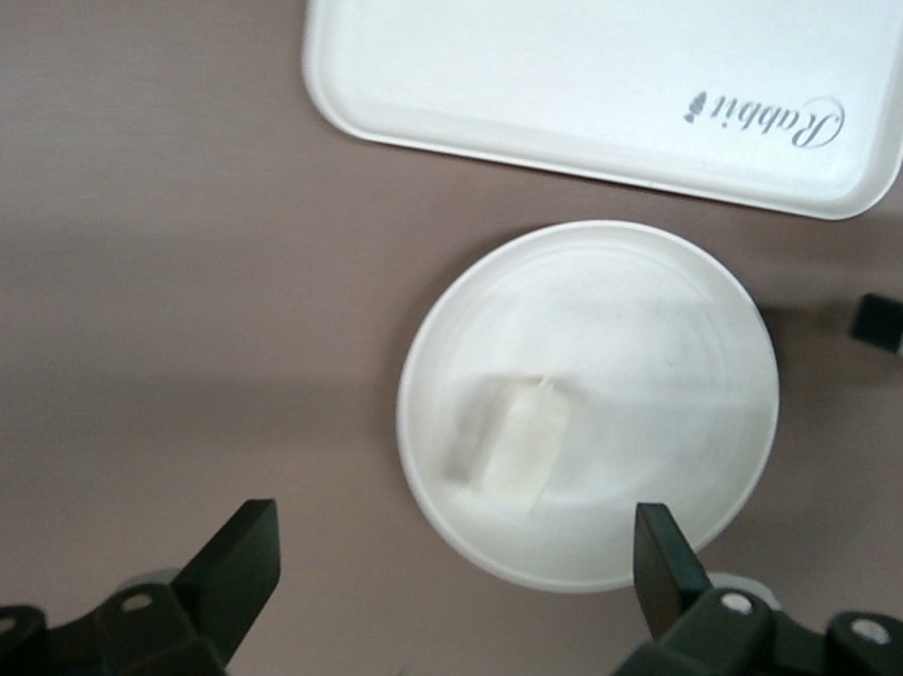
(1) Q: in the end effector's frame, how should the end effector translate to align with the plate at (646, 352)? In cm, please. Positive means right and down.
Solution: [9, -3]
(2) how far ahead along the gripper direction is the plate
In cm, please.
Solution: 16
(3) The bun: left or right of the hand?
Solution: right
